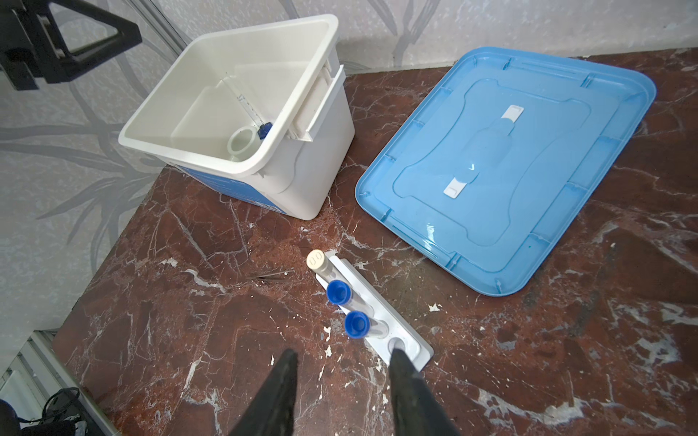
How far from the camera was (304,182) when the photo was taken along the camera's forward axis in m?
0.340

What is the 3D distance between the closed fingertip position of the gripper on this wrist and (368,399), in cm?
23.7

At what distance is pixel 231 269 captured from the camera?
16.85 inches

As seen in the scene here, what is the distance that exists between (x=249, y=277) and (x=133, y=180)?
0.517 meters

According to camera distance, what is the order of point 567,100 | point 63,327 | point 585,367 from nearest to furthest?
point 585,367 → point 567,100 → point 63,327

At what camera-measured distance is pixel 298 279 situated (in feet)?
1.230

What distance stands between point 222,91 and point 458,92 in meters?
0.451

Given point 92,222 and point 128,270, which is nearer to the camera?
point 128,270

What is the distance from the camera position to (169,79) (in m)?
0.430

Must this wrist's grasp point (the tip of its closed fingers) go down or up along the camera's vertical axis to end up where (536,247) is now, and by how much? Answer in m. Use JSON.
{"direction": "up", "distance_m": 0.021}

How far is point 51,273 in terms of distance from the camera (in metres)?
0.559

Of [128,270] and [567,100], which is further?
[128,270]

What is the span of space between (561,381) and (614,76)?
1.190 ft

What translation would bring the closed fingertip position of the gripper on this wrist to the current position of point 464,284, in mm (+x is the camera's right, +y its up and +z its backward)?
(147, -21, -194)

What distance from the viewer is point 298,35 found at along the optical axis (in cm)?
35.0

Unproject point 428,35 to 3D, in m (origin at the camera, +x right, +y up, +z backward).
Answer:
(0.163, 0.318, -0.453)

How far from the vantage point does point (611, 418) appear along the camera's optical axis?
214 millimetres

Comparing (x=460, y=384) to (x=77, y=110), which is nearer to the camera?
(x=460, y=384)

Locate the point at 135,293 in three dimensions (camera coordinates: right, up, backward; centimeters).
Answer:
(-40.5, -13.7, -48.7)

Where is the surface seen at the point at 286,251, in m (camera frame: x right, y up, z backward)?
(-0.088, -0.049, -0.404)

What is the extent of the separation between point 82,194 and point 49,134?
13.0 cm

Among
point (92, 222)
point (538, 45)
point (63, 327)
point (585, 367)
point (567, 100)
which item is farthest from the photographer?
point (92, 222)

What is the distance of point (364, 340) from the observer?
30.8 centimetres

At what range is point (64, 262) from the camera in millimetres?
575

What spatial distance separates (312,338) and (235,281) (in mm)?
171

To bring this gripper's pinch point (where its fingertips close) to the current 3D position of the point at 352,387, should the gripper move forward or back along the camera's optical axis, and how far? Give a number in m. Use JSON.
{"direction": "forward", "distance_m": 0.197}

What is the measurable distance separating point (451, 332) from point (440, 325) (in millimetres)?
13
